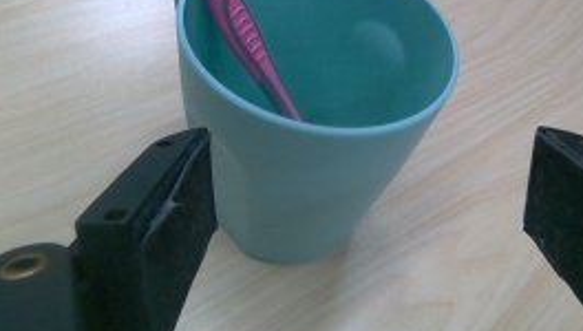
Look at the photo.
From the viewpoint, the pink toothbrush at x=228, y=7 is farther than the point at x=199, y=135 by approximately 5.7 centimetres.
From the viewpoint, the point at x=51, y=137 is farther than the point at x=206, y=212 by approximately 13.1 centimetres.
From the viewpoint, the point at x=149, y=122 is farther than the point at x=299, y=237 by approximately 6.0 centimetres.
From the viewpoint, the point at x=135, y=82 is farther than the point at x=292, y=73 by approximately 4.4 centimetres.
